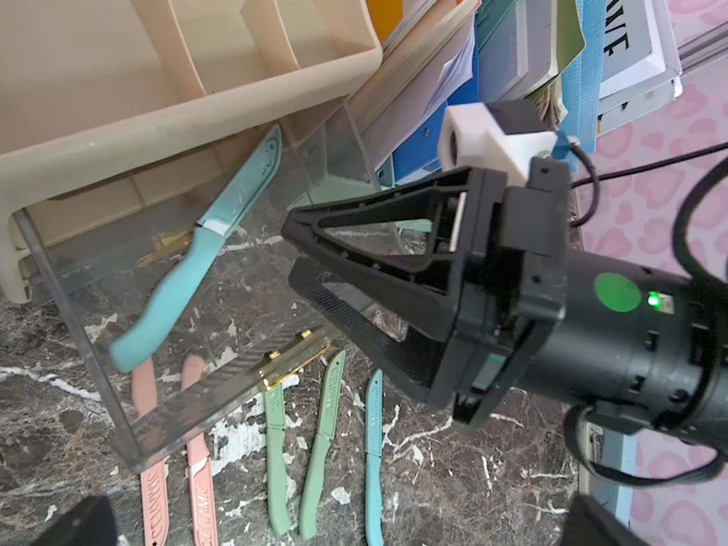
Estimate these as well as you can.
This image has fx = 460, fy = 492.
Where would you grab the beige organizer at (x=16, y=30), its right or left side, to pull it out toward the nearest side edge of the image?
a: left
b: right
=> a: left
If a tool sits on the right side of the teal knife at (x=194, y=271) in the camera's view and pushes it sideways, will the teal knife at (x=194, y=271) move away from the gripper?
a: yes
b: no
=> a: yes
